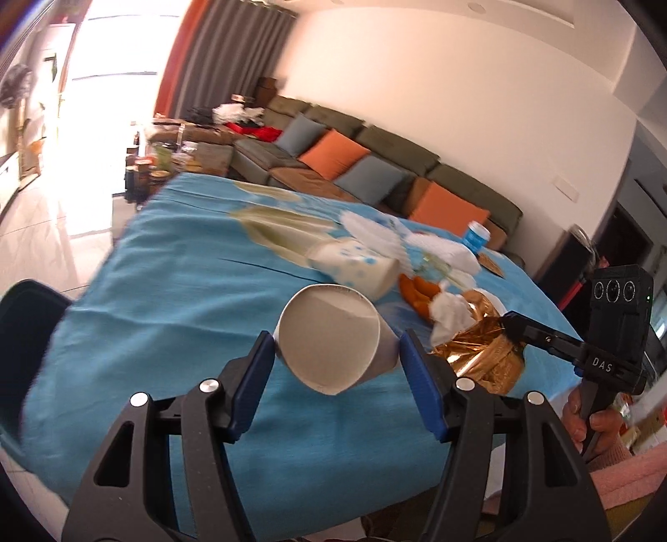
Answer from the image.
[INFO] pixel (410, 186) distance from viewpoint (feet): 5.1
[INFO] closest between pixel (363, 81) and pixel (265, 60): pixel (363, 81)
[INFO] extra camera distance pixel (399, 89) compared to pixel (364, 320) (feet): 5.3
[INFO] distance from camera to pixel (426, 125) (feet): 5.4
[INFO] point-to-point distance pixel (265, 60)–pixel (399, 89) (feet): 7.1
